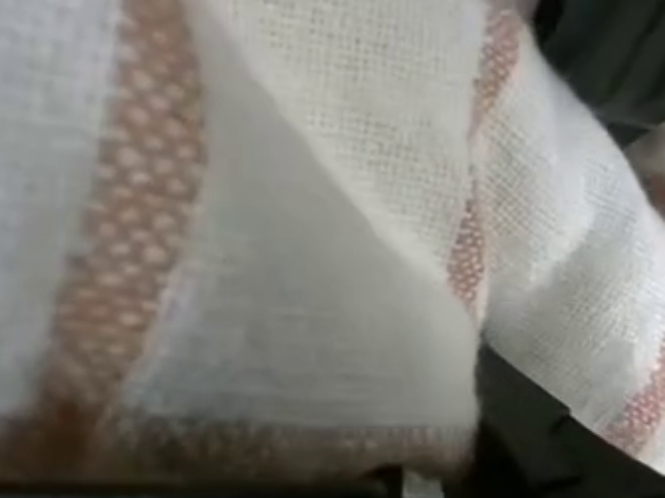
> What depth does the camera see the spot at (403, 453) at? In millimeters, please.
67 millimeters
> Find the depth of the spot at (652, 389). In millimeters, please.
107 millimeters
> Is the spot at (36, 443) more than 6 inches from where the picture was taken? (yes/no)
no
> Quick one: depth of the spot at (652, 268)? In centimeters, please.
10.6 centimeters
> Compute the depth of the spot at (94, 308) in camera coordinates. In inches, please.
2.4 inches
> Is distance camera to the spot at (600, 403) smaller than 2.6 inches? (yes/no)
no
